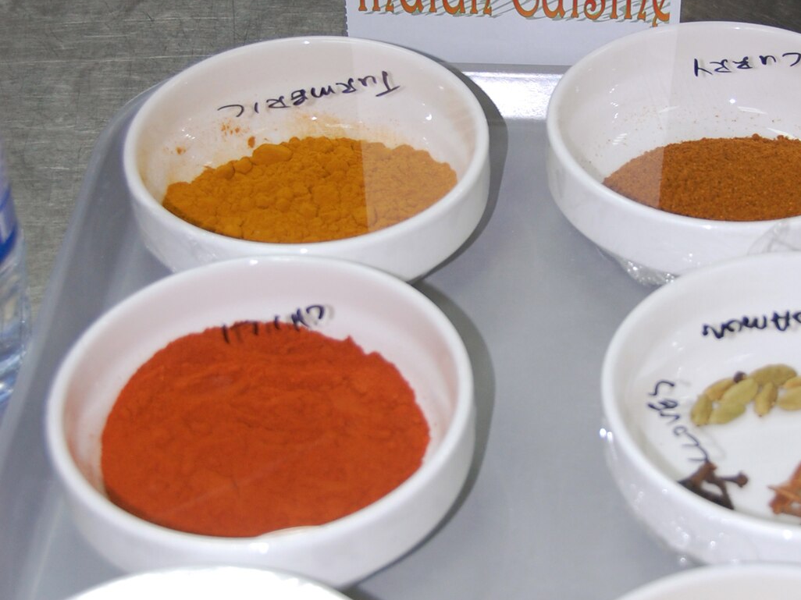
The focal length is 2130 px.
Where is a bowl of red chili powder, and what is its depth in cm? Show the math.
Position in the image: (265, 420)
Edge pixels: (47, 439), (471, 402)
Size in the image = √((471 - 47)² + (439 - 402)²) = 426 px
True size ≈ 14.2 cm
Distance = focal length · true size / size in the image = 2130 · 14.2 / 426 = 71.0 cm
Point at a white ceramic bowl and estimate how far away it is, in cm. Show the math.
Position in the image: (264, 299)
Edge pixels: (45, 424), (470, 399)
Size in the image = √((470 - 45)² + (424 - 399)²) = 426 px
True size ≈ 14.3 cm
Distance = focal length · true size / size in the image = 2130 · 14.3 / 426 = 71.5 cm
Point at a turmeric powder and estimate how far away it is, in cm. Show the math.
Position in the image: (312, 188)
Edge pixels: (162, 204), (456, 175)
Size in the image = √((456 - 162)² + (204 - 175)²) = 295 px
True size ≈ 11.0 cm
Distance = focal length · true size / size in the image = 2130 · 11.0 / 295 = 79.4 cm
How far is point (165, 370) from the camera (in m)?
0.725
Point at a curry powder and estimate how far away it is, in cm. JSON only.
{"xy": [742, 175], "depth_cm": 80.1}
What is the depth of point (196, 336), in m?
0.738
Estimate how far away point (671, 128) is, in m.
0.836
